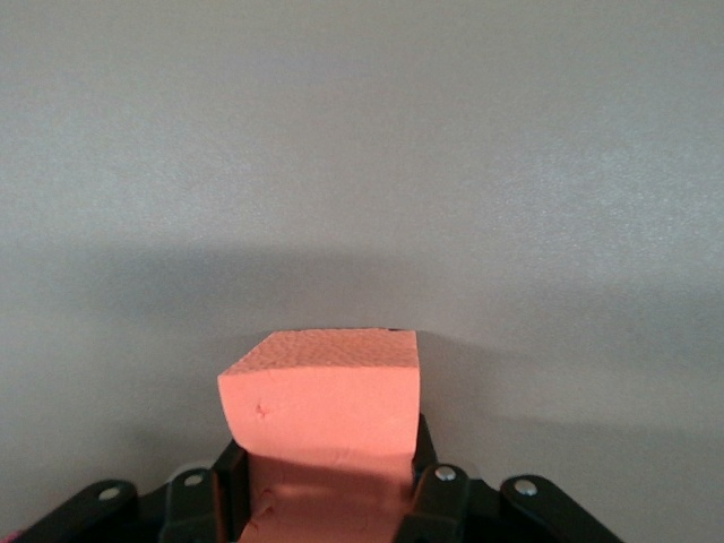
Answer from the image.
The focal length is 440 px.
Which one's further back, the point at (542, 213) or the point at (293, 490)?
The farther one is the point at (542, 213).
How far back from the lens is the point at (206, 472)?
Close to 115 mm.
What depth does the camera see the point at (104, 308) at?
Looks like 197 mm.
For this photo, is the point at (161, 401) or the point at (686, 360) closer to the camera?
Looks like the point at (686, 360).
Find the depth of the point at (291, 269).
It's 185 mm away.
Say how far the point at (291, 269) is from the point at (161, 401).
The distance is about 86 mm.
